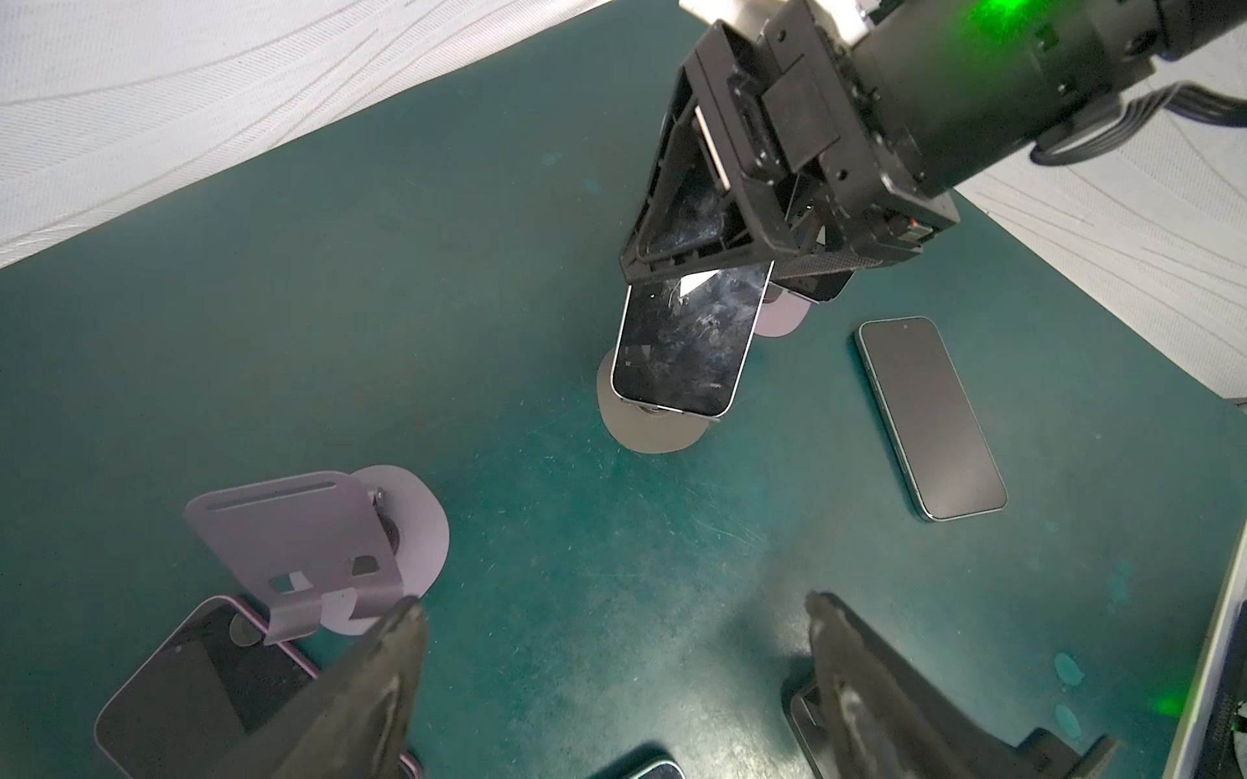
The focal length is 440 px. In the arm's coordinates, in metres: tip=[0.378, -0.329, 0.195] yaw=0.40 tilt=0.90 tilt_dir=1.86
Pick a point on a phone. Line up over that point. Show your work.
Phone: pixel (919, 396)
Where the gripper would land: (575, 601)
Gap right in the picture ≈ 0.261 m
Gap up in the picture ≈ 0.133 m
Picture right, in the arm's axes = (cos(yaw), sin(yaw)) = (cos(0.40), sin(0.40)) = (0.921, 0.389)
Picture up, in the arm's axes = (-sin(yaw), cos(yaw)) = (-0.389, 0.921)
Move = gap right × picture right + gap up × picture up = 0.261 × (0.921, 0.389) + 0.133 × (-0.389, 0.921) = (0.189, 0.224) m
Target = tip + move = (0.378, -0.329) + (0.189, 0.224) = (0.567, -0.105) m
Length of the move = √(0.189² + 0.224²) = 0.293 m
Lined up before moving (within 0.02 m)? 0.293 ≥ 0.02, so no
